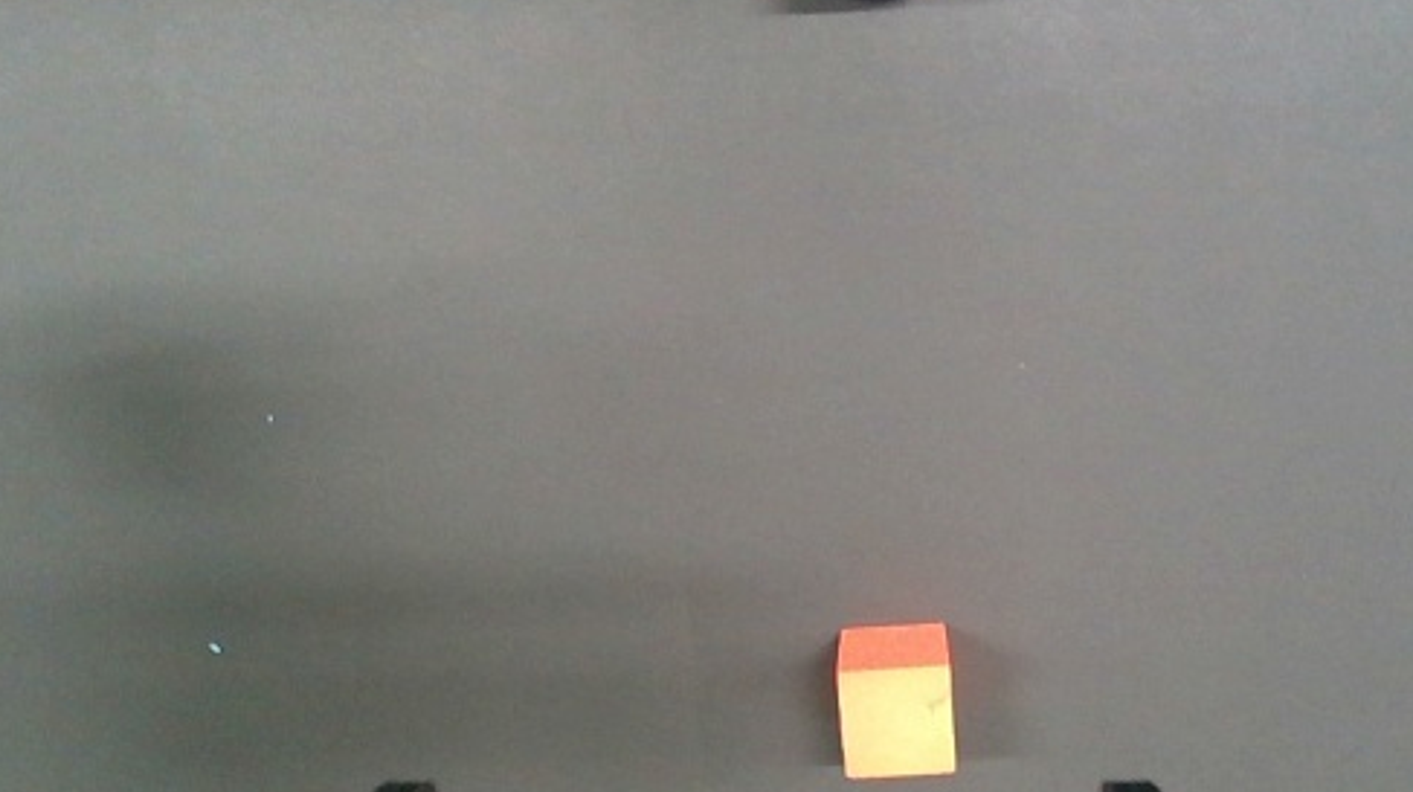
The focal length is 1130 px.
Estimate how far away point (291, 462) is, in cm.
65.5
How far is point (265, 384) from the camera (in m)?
0.646
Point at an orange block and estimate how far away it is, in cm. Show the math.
Position in the image: (889, 668)
Endpoints: (890, 628), (900, 776)
Apparent span = sqrt((900 - 890)**2 + (776 - 628)**2) = 148 px
Real span ~ 8.1 cm
Distance = focal length * real span / apparent span = 1130 * 8.1 / 148 = 61.8 cm
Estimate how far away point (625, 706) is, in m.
0.676
